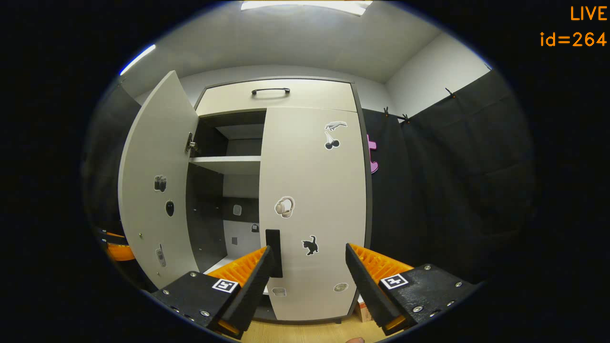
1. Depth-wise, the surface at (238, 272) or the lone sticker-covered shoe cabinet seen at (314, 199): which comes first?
Pretty sure it's the surface at (238, 272).
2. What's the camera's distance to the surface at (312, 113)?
It's about 370 millimetres away.
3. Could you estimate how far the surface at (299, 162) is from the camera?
The camera is 341 millimetres from the surface at (299, 162).
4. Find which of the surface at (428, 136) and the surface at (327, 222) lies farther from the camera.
The surface at (428, 136) is deeper.
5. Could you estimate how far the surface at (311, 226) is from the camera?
That's 318 millimetres.
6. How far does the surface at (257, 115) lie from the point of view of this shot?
Depth: 414 millimetres.
